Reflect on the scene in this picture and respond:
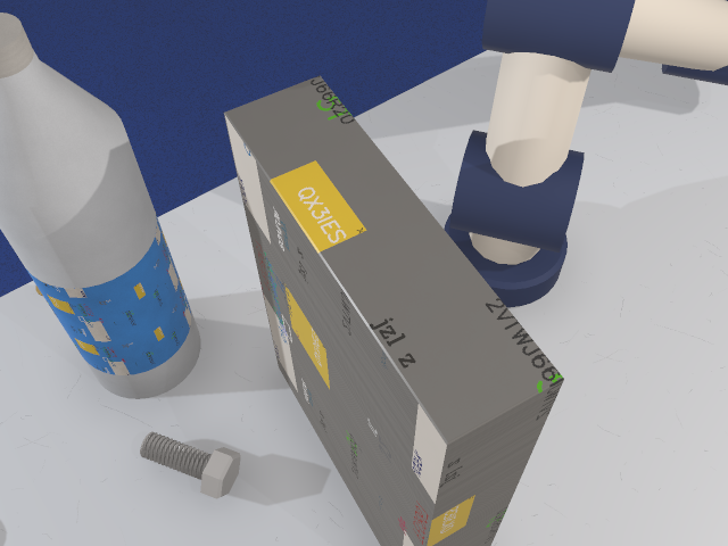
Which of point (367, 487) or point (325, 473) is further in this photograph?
point (325, 473)

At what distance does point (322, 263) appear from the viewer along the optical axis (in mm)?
339

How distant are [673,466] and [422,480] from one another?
0.302 meters

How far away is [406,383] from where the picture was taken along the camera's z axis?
0.301 m

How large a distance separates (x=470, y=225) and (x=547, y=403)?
28.7 centimetres

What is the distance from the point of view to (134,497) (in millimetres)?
555

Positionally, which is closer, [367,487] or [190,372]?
[367,487]

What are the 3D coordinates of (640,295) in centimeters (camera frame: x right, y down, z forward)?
(23.4, 1.9, 65.0)

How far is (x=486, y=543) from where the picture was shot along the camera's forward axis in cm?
47.7

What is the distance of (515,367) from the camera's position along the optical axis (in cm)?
30.4

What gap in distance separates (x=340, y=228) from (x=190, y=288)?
1.130ft

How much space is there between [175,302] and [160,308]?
0.020 metres

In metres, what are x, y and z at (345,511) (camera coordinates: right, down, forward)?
(-0.013, 0.170, 0.548)

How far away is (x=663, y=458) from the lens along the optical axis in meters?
0.568

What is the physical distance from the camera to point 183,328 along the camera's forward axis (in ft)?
1.888

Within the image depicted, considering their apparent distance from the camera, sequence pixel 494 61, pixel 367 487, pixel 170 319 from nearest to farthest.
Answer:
pixel 367 487 < pixel 170 319 < pixel 494 61

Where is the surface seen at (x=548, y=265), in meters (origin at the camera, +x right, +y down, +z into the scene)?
(0.150, -0.006, 0.626)

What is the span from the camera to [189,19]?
2.329 metres

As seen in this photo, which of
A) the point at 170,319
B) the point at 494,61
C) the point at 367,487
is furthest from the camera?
the point at 494,61

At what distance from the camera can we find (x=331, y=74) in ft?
7.157

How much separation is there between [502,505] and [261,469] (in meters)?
0.212

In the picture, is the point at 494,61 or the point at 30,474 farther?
the point at 494,61

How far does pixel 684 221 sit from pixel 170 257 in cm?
45.5
